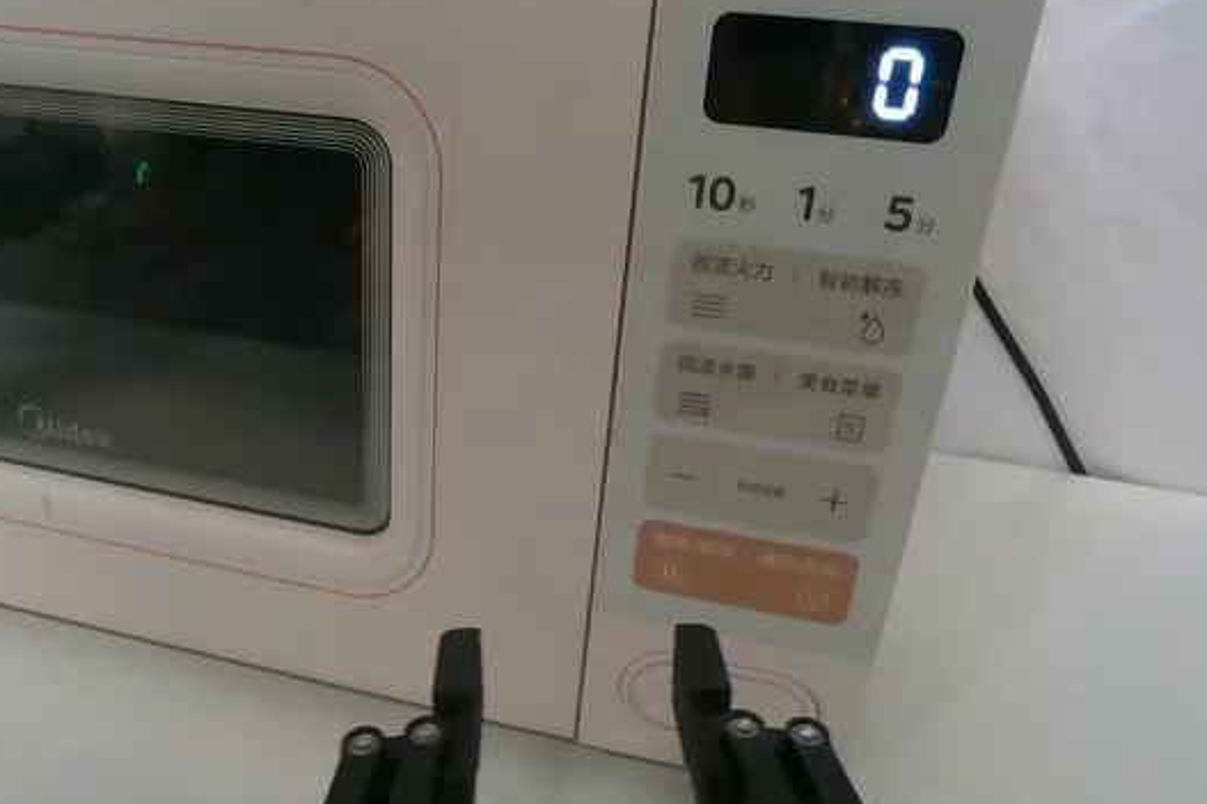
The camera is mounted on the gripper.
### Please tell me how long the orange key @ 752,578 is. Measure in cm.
6 centimetres

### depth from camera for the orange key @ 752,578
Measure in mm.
243 millimetres

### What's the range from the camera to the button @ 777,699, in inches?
10 inches

